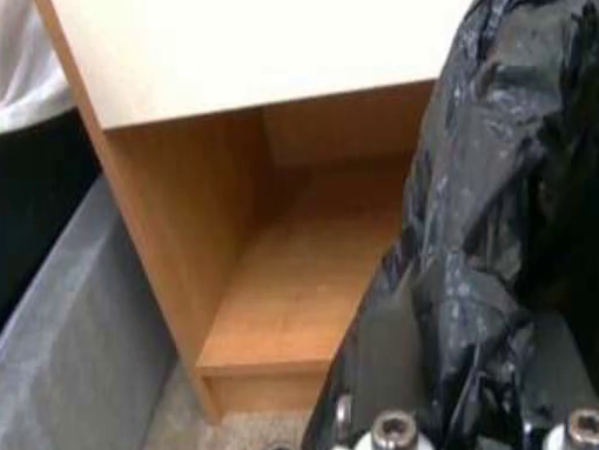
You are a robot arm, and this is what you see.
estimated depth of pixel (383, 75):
415 millimeters
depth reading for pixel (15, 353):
513 millimeters
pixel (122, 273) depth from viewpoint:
626 millimeters
